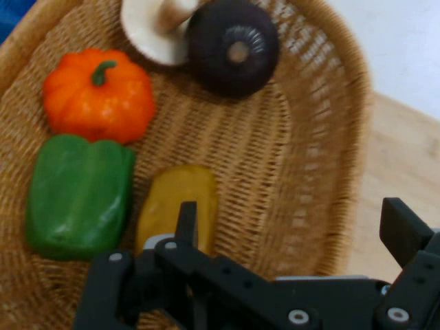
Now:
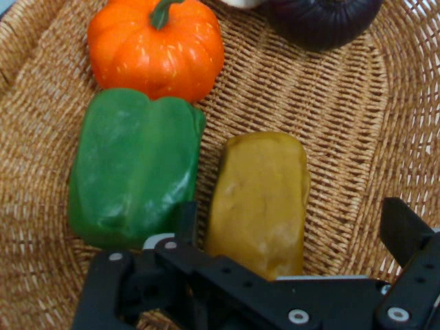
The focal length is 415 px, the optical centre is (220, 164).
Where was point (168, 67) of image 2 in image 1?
[105, 116]
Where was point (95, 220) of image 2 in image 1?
[45, 236]
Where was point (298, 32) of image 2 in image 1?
[214, 85]
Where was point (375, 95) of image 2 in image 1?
[281, 132]
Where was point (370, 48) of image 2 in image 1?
[278, 94]
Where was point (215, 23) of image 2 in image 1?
[145, 80]
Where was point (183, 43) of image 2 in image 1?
[117, 97]
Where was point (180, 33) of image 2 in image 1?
[116, 89]
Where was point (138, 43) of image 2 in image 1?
[82, 98]
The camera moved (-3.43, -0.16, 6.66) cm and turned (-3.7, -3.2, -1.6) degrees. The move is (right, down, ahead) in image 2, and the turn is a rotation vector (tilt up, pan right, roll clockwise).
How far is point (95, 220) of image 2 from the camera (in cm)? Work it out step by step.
In image 1: (45, 236)
Lens distortion: small
Corrected for the turn = (45, 236) rotated by (3.7, 3.2, 1.6) degrees = (72, 203)
Parallax in x = 72 - 95 = -23 px
Pixels from centre = 72 - 220 = -148 px
Depth = (focal length · move right - pixels from centre · move ahead) / parallax = (415 · (-3.43) - (-148) · 6.66) / (-23) = (-1423.45 - (-985.68)) / (-23) = -437.77 / (-23) = 19.0 cm
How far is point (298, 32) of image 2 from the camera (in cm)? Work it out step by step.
In image 1: (214, 85)
Lens distortion: small
Corrected for the turn = (214, 85) rotated by (3.7, 3.2, 1.6) degrees = (240, 57)
Parallax in x = 240 - 298 = -58 px
Pixels from centre = 240 - 220 = 20 px
Depth = (focal length · move right - pixels from centre · move ahead) / parallax = (415 · (-3.43) - 20 · 6.66) / (-58) = (-1423.45 - 133.2) / (-58) = -1556.65 / (-58) = 26.8 cm
